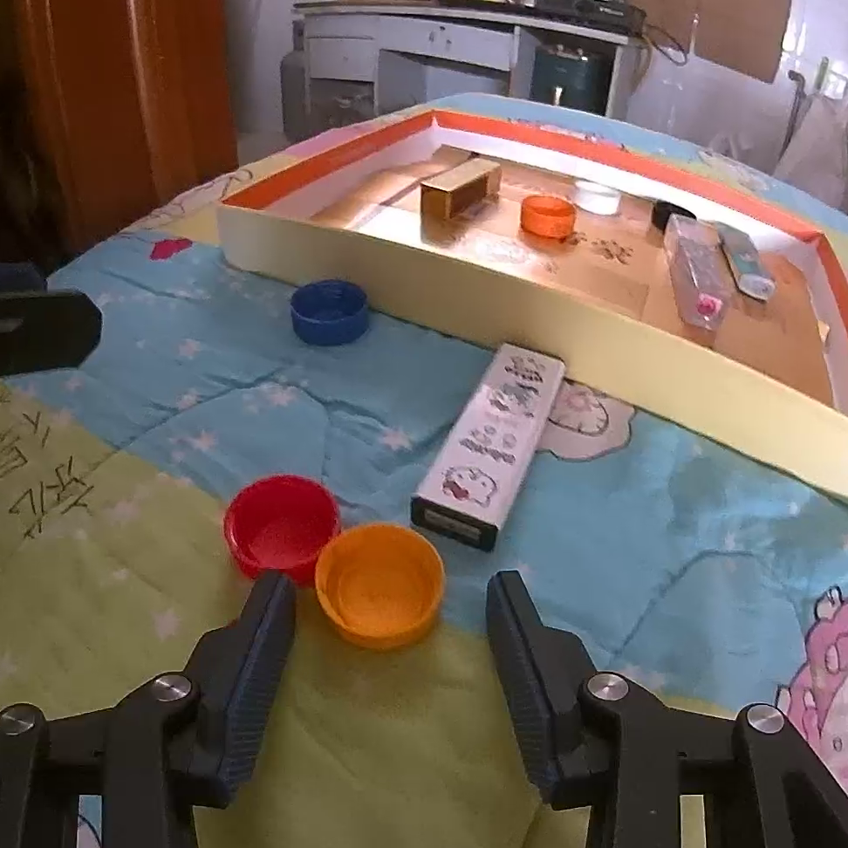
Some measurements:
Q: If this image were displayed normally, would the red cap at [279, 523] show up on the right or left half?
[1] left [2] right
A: 1
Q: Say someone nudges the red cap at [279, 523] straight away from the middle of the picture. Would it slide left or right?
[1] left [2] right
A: 1
